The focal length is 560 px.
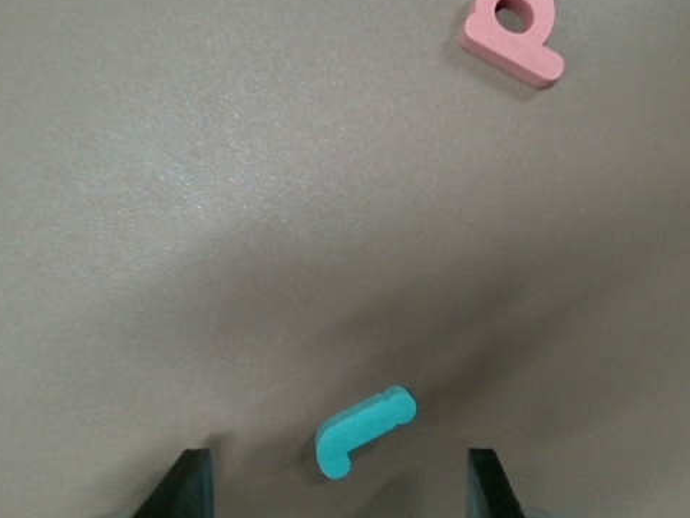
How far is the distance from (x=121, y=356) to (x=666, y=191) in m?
0.17

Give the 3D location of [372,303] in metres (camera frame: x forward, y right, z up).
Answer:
(0.166, 0.008, -0.013)

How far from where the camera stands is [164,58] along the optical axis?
0.16 m

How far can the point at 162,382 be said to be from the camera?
16.2 cm

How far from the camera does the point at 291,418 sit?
16.5 cm

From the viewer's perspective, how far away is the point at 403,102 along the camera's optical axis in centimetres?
16.4

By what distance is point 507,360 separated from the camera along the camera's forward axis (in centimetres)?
16.9

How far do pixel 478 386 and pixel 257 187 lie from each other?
9.0cm

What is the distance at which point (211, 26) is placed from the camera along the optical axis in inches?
6.27

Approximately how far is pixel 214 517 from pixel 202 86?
0.409ft

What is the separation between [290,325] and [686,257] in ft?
0.42

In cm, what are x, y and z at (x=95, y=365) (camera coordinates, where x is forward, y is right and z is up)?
(16.0, -7.0, -3.0)

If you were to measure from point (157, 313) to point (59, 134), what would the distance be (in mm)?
56

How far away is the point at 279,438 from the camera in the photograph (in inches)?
6.49

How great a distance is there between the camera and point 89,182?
15.9 cm

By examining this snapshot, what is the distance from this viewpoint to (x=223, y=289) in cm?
16.2

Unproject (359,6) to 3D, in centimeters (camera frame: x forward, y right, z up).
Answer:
(16.2, 0.4, 7.4)

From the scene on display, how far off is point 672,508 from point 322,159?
159 mm
